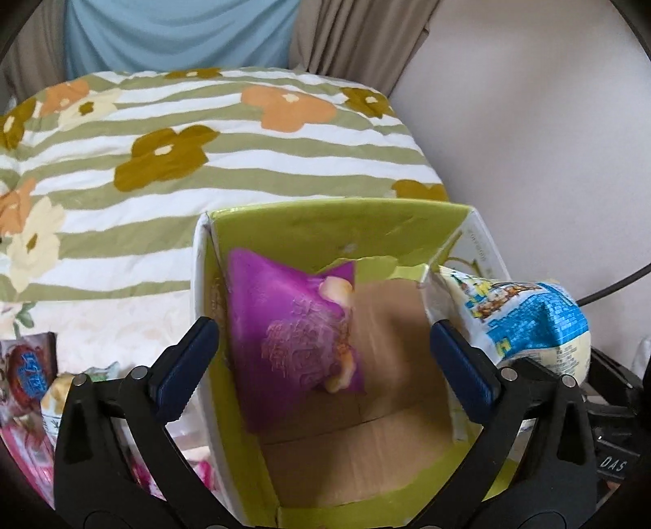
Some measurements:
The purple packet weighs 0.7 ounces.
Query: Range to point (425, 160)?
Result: ~79.7 cm
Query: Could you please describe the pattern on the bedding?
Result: It has green and white stripes with large flowers in orange, mustard and cream.
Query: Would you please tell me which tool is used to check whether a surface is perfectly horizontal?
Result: A spirit level
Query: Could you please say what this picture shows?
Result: A robot gripper is held over an open box with a green interior containing a purple packet, with a blue and white packet at its right edge, other snack packets to the left, and a striped floral bed behind.
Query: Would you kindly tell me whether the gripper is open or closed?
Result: The gripper is open, with its two fingers spread wide apart.
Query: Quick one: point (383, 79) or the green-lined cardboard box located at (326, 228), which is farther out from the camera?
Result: Point (383, 79)
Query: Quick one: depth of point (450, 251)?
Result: ~26.5 cm
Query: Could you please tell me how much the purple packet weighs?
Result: 0.7 ounces
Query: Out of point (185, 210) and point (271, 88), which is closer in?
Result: Point (185, 210)
